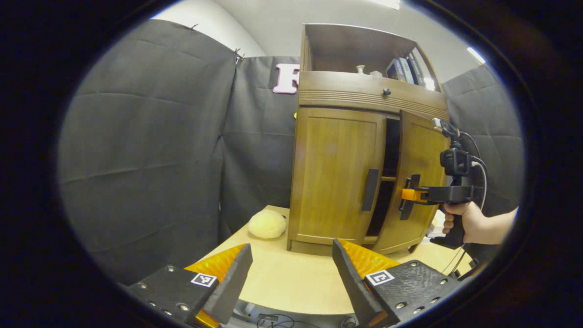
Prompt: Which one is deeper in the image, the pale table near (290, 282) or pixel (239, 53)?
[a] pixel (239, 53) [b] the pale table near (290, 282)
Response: [a] pixel (239, 53)

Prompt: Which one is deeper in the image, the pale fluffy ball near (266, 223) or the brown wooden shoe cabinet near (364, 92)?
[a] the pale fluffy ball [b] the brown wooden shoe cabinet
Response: [a] the pale fluffy ball

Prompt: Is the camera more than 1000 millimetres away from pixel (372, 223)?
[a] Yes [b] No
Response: [b] No

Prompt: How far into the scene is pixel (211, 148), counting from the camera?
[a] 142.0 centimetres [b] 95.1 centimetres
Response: [b] 95.1 centimetres

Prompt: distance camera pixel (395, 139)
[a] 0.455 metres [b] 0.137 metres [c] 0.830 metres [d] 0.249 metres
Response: [a] 0.455 metres

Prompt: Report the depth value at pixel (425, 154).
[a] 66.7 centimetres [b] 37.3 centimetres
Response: [b] 37.3 centimetres

